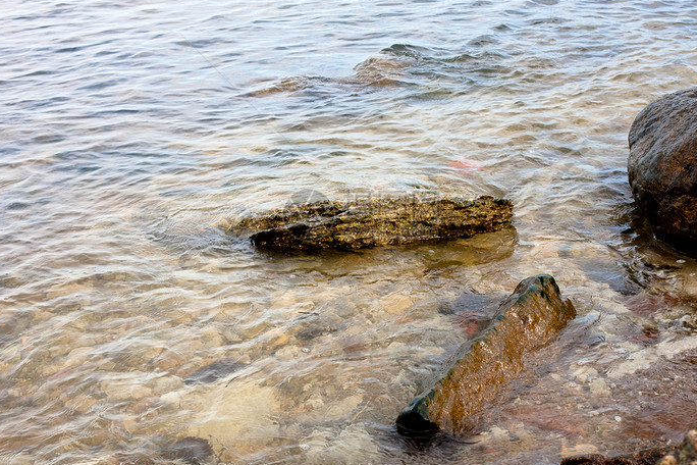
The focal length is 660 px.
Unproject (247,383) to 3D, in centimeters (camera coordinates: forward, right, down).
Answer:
(403, -61, 91)

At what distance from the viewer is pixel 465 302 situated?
4627mm

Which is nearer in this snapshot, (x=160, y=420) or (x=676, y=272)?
(x=160, y=420)

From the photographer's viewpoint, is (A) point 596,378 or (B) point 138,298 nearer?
(A) point 596,378

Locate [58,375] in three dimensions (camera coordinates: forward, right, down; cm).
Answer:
(425, -183, 90)

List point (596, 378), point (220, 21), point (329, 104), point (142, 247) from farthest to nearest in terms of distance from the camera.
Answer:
point (220, 21)
point (329, 104)
point (142, 247)
point (596, 378)

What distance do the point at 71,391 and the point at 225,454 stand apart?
1219 mm

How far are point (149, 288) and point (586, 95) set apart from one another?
226 inches

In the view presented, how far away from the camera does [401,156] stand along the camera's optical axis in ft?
22.3

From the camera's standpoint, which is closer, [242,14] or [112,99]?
[112,99]

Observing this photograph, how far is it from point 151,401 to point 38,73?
789 centimetres

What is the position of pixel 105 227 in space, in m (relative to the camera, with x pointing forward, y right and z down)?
(5.99, -2.18, -0.04)

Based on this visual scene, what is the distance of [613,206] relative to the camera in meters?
5.72

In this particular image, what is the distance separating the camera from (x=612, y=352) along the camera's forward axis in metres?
3.92

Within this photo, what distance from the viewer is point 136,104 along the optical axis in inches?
349

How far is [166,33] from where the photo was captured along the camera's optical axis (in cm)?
1163

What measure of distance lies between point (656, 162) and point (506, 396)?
8.09 ft

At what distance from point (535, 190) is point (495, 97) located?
2511mm

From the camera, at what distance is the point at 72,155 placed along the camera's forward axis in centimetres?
747

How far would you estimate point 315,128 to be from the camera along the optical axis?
7.78 metres

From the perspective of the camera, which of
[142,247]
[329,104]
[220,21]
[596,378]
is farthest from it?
[220,21]

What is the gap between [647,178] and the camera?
16.6ft

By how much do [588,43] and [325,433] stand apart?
822cm
